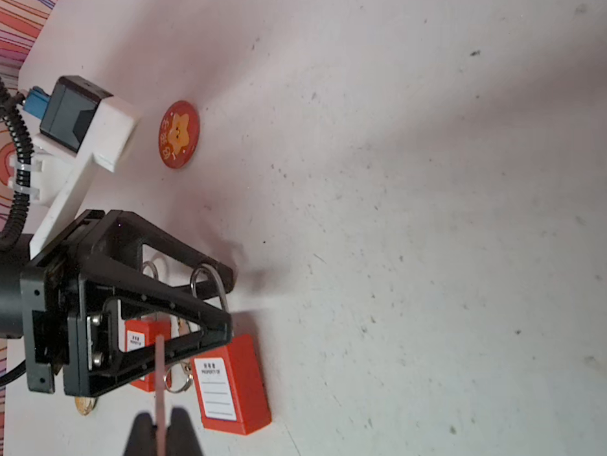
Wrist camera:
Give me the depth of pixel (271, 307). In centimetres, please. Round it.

26 cm or so.

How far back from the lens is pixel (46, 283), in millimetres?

It's about 183 mm away.

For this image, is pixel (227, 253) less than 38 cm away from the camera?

yes

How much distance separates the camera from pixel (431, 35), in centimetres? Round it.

The camera is 21 cm from pixel (431, 35).

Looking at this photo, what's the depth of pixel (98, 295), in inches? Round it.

I'd estimate 8 in.

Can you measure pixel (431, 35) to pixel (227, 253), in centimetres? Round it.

Approximately 16 cm.

